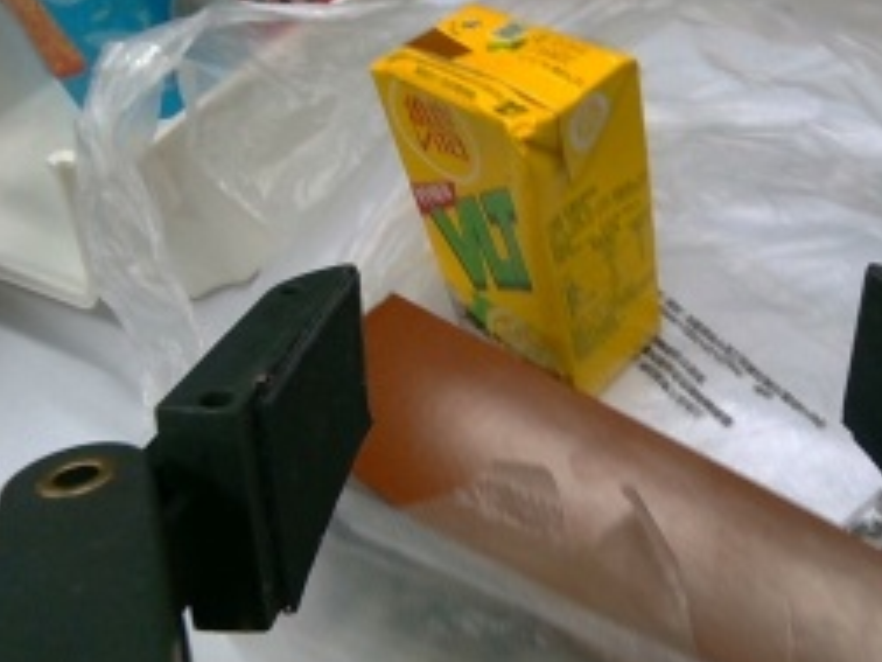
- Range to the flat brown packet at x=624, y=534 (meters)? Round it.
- 0.15 meters
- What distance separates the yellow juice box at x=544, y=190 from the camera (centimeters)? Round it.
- 19 centimeters
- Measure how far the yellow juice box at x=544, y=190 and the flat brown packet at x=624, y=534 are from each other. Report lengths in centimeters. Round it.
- 8 centimeters
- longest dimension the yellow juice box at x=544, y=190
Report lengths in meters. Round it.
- 0.12 meters
